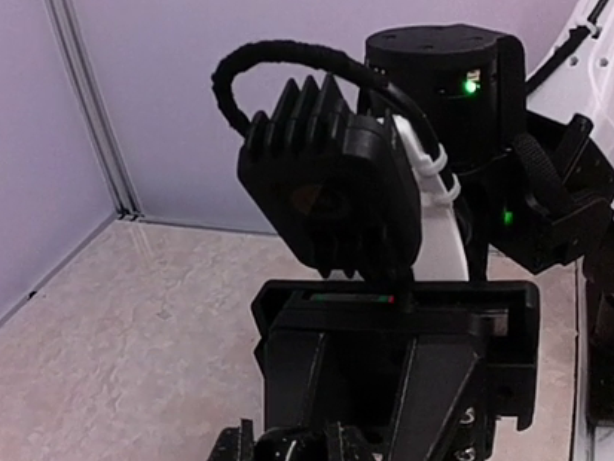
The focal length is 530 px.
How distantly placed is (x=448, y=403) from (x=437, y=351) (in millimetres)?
16

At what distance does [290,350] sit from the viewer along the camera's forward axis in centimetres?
16.0

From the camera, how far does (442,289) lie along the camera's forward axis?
0.166m

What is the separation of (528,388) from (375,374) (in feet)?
0.171

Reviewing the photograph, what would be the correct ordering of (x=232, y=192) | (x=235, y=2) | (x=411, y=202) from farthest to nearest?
1. (x=232, y=192)
2. (x=235, y=2)
3. (x=411, y=202)

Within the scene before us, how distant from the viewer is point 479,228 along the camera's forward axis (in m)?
0.238

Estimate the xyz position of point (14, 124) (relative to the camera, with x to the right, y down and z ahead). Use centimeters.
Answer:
(-43.3, -15.2, 68.3)

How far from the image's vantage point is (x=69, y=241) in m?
0.807

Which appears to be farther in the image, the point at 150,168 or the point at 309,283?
the point at 150,168

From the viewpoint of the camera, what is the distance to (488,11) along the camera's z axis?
52.5 centimetres

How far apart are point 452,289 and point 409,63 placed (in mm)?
88

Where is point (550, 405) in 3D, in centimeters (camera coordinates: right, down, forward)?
(21.8, 15.9, 42.1)

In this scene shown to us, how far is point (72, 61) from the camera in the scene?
75.9 cm

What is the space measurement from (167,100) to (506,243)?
0.630m

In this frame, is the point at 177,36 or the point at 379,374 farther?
the point at 177,36

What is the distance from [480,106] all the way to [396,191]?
103mm

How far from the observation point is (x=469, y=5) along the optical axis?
20.82 inches

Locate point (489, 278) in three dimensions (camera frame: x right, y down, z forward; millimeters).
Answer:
(209, 57, 577)

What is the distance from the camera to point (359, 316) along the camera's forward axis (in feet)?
0.537

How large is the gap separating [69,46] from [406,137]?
784 millimetres

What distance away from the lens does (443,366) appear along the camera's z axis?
13.9 cm

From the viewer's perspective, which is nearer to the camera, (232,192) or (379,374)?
(379,374)

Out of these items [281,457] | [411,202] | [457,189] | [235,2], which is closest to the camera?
[281,457]
